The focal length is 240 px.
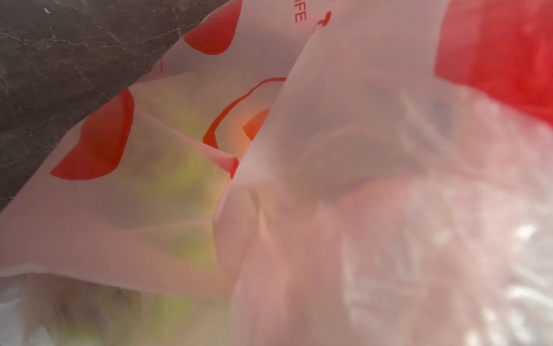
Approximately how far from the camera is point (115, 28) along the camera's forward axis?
0.633 ft

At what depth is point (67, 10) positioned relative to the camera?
0.576ft

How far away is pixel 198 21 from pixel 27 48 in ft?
0.43

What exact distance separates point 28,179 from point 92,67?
83 mm

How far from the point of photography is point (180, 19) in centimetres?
22.4

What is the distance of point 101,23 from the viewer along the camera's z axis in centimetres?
18.7

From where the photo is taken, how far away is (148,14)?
20.8 centimetres

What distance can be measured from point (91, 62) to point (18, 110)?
5.3cm

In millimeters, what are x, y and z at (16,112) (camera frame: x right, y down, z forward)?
(-165, -36, 158)

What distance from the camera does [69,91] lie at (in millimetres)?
174

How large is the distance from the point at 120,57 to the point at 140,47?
0.061ft

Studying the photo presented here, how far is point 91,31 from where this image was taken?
7.22 inches

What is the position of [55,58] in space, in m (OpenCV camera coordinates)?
(-0.154, -0.075, 0.170)

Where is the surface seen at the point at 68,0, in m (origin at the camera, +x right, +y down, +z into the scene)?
(-0.152, -0.119, 0.176)

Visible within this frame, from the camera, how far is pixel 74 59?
6.95 inches

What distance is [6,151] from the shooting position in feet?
0.51
